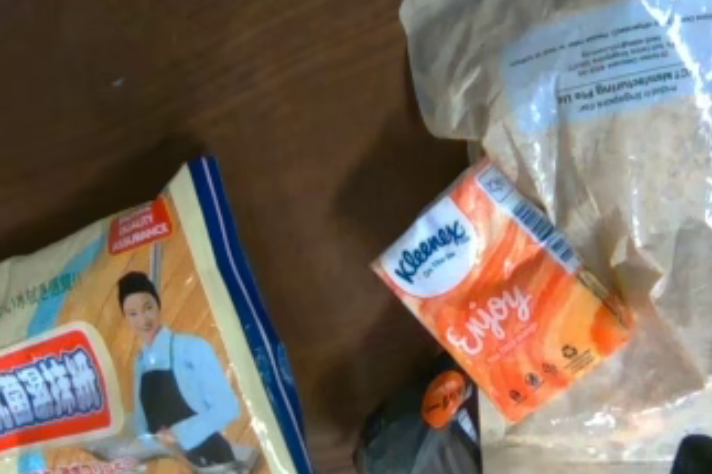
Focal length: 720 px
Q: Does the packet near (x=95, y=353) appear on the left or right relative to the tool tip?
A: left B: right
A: A
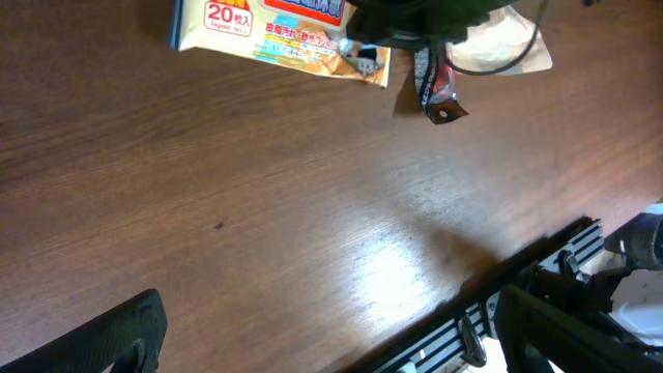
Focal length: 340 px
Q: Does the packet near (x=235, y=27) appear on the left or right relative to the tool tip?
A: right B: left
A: B
